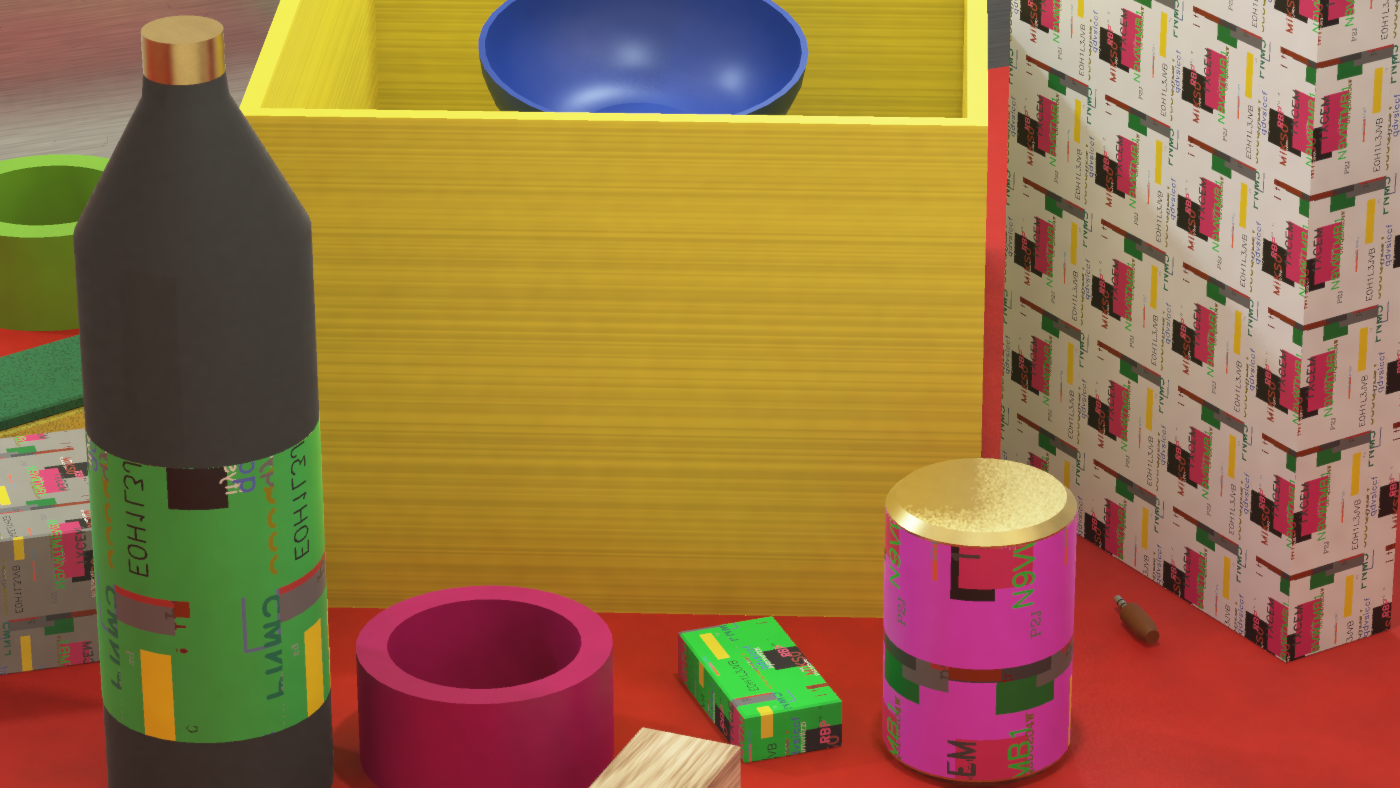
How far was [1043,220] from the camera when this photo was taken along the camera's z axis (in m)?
2.041

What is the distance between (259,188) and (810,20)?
601 millimetres

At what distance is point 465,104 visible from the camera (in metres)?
2.340

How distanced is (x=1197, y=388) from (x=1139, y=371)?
3.9 centimetres

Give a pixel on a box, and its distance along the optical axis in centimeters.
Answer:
(759, 689), 190.3 centimeters

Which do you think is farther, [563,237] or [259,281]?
[563,237]

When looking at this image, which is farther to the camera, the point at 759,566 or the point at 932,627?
the point at 759,566

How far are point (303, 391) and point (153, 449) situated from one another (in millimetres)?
60

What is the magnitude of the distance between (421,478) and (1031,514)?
28.3cm

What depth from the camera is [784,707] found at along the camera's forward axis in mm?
1889

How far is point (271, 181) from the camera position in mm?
1768

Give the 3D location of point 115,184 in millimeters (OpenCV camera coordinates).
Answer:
(-213, -77, 1759)

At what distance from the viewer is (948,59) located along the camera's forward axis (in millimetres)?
2317

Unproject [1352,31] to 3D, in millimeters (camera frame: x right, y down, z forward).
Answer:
(252, -140, 1861)

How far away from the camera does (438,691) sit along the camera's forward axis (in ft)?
6.054

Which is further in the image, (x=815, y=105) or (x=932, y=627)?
(x=815, y=105)

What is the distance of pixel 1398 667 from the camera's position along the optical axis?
6.437ft

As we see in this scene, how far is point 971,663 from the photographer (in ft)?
6.060

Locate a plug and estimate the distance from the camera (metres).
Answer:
(1137, 621), 1.982 metres
